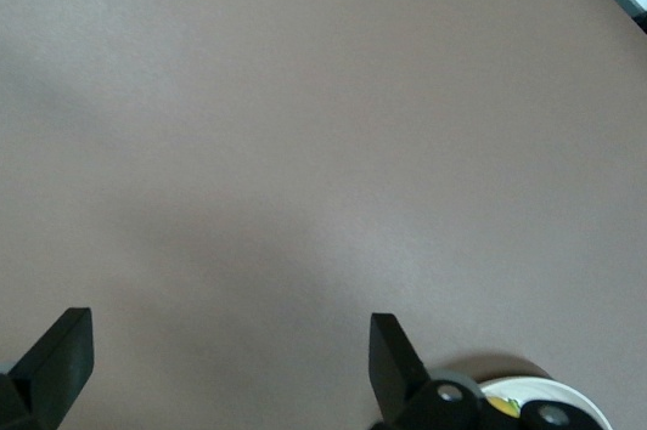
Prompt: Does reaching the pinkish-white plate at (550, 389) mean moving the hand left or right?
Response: Right

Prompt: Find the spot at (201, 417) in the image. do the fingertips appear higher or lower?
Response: Higher

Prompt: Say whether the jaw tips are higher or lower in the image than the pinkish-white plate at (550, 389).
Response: Higher

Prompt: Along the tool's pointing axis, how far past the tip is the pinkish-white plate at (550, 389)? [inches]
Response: 7.7 inches

